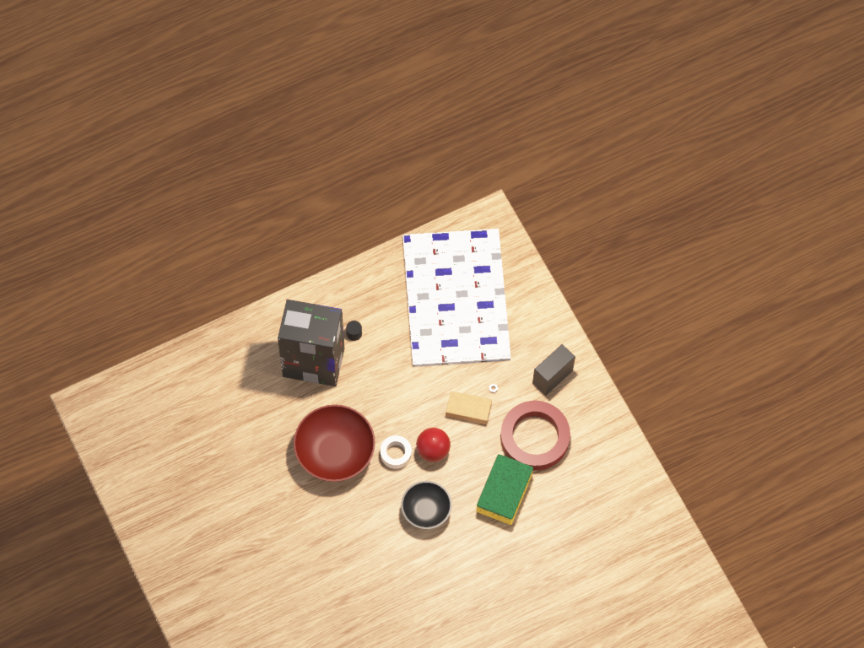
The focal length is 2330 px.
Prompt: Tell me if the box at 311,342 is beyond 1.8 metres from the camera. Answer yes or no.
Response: Yes.

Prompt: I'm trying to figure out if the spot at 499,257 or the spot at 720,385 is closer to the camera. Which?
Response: spot at 499,257

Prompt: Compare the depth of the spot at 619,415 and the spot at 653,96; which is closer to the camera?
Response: spot at 619,415

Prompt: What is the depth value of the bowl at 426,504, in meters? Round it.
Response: 3.8

